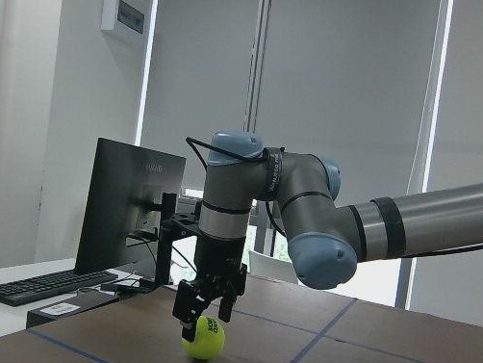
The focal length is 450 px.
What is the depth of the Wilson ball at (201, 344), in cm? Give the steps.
Physical span ≈ 6.3 cm
Opposite edges: (193, 356), (218, 324)
Apparent span = √((218 - 193)² + (356 - 324)²) = 41 px
Distance from the camera = focal length · physical span / apparent span = 450 · 6.3 / 41 = 69.1 cm
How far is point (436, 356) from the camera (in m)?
0.860
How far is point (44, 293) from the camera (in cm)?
123.1
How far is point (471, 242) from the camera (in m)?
0.563
